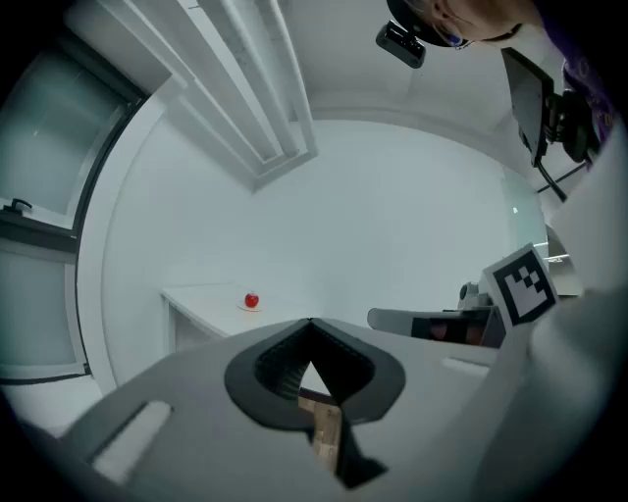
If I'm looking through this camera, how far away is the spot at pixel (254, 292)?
108.9 centimetres
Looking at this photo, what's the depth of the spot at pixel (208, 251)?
87.4 centimetres
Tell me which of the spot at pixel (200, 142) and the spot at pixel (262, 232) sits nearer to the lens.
the spot at pixel (200, 142)
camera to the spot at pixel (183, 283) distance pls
71.4 centimetres
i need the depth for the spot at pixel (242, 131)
87.6 centimetres
